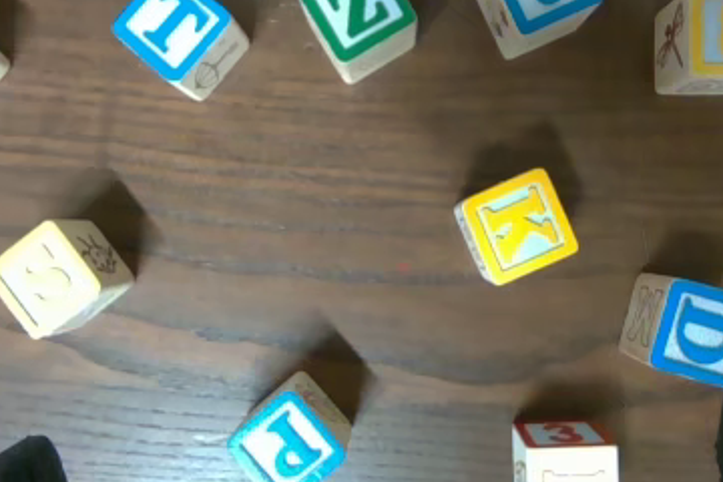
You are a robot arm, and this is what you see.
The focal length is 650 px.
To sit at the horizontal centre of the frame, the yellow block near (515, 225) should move left.
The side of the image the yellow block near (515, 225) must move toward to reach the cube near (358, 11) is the left.
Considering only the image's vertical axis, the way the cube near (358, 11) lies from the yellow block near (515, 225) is up.
